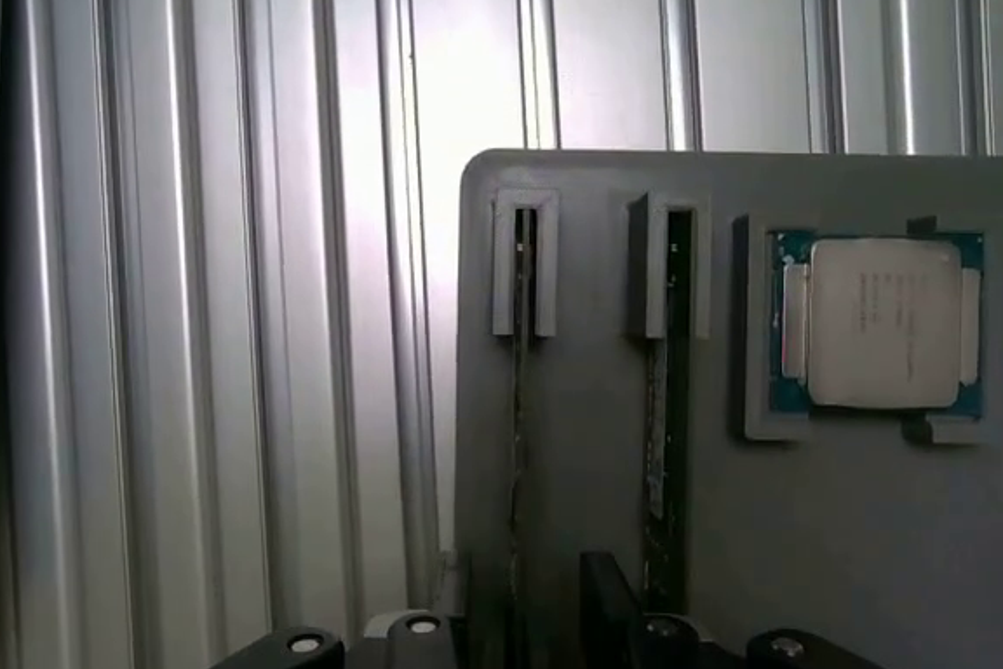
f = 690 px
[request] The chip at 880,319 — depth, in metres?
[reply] Roughly 0.168 metres.
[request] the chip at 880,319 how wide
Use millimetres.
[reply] Roughly 51 millimetres.
